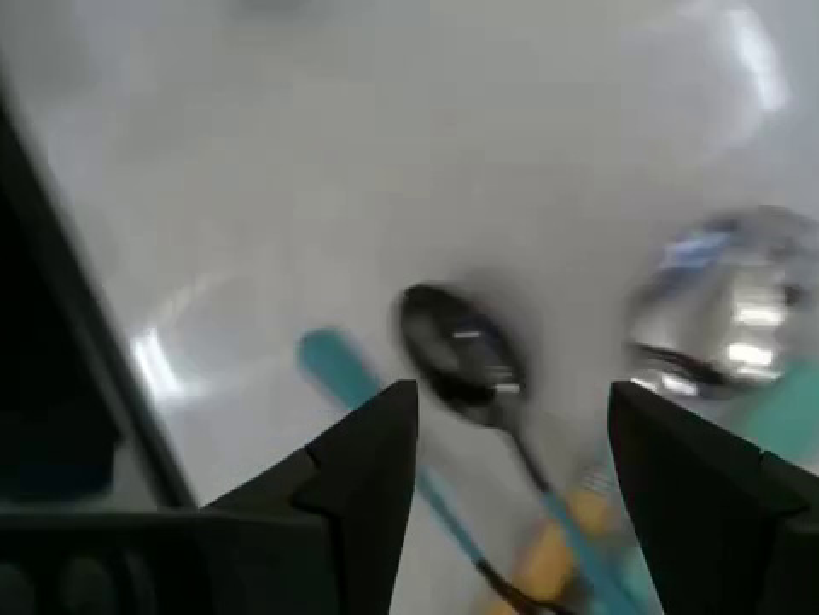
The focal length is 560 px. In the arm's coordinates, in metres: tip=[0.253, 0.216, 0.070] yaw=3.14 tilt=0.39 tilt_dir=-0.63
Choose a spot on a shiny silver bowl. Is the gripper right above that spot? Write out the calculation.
Shiny silver bowl: pixel (731, 315)
Going straight down, the gripper lands at: (569, 336)
Offset right in the image ~ 0.049 m
Offset up in the image ~ 0.009 m
Image right, in the arm's axes = (cos(yaw), sin(yaw)) = (cos(3.14), sin(3.14)) = (-1.000, 0.002)
Image up, in the arm's axes = (-sin(yaw), cos(yaw)) = (-0.002, -1.000)
Move = offset right * image right + offset up * image up = 0.049 * (-1.000, 0.002) + 0.009 * (-0.002, -1.000) = (-0.049, -0.009) m
Goal = tip + move = (0.253, 0.216) + (-0.049, -0.009) = (0.204, 0.207) m
Distance to move = sqrt((-0.049)**2 + (-0.009)**2) = 0.050 m
Lined up (within 0.02 m)? 0.050 >= 0.02, so no
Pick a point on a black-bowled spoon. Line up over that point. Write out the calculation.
Black-bowled spoon: pixel (463, 349)
Going straight down, the gripper lands at: (569, 336)
Offset right in the image ~ -0.036 m
Offset up in the image ~ -0.006 m
Image right, in the arm's axes = (cos(yaw), sin(yaw)) = (cos(3.14), sin(3.14)) = (-1.000, 0.002)
Image up, in the arm's axes = (-sin(yaw), cos(yaw)) = (-0.002, -1.000)
Move = offset right * image right + offset up * image up = -0.036 * (-1.000, 0.002) + (-0.006) * (-0.002, -1.000) = (0.036, 0.006) m
Goal = tip + move = (0.253, 0.216) + (0.036, 0.006) = (0.289, 0.222) m
Distance to move = sqrt(0.036**2 + 0.006**2) = 0.036 m
Lined up to begin with (within 0.02 m)? 0.036 >= 0.02, so no
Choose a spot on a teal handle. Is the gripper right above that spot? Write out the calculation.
Teal handle: pixel (333, 366)
Going straight down, the gripper lands at: (569, 336)
Offset right in the image ~ -0.087 m
Offset up in the image ~ -0.016 m
Image right, in the arm's axes = (cos(yaw), sin(yaw)) = (cos(3.14), sin(3.14)) = (-1.000, 0.002)
Image up, in the arm's axes = (-sin(yaw), cos(yaw)) = (-0.002, -1.000)
Move = offset right * image right + offset up * image up = -0.087 * (-1.000, 0.002) + (-0.016) * (-0.002, -1.000) = (0.087, 0.016) m
Goal = tip + move = (0.253, 0.216) + (0.087, 0.016) = (0.340, 0.232) m
Distance to move = sqrt(0.087**2 + 0.016**2) = 0.088 m
Lined up (within 0.02 m)? 0.088 >= 0.02, so no
